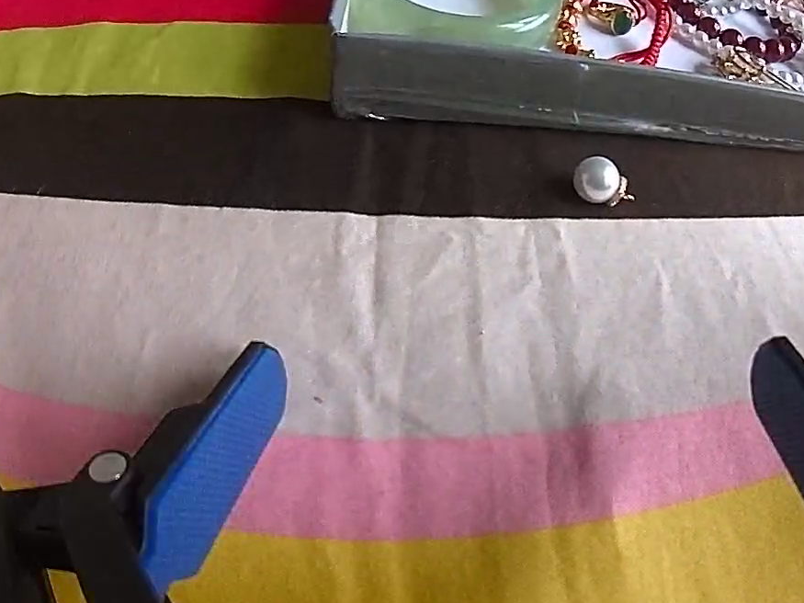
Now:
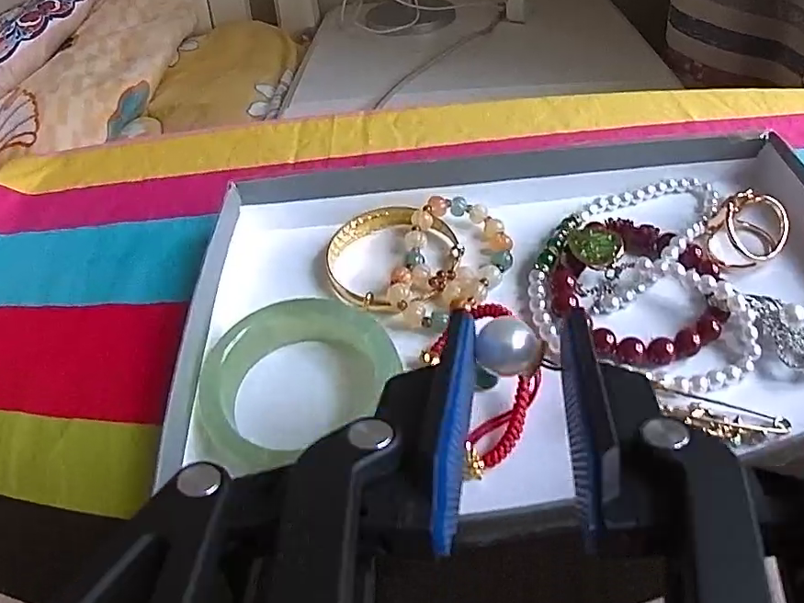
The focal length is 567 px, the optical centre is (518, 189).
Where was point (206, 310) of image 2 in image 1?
out of view
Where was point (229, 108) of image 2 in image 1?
out of view
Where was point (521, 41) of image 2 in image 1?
out of view
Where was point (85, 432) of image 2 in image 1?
[189, 31]
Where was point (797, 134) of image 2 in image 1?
out of view
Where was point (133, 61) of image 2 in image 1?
out of view
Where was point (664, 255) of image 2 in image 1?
out of view
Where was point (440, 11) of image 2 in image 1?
out of view
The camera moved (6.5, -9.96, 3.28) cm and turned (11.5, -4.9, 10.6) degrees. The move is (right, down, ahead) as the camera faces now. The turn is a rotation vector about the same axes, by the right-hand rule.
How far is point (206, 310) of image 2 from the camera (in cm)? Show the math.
Match in image 1: out of view, so can't triangulate
Depth ≈ 19.8 cm
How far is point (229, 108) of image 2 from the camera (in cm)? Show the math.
Match in image 1: out of view, so can't triangulate
Depth ≈ 68.5 cm
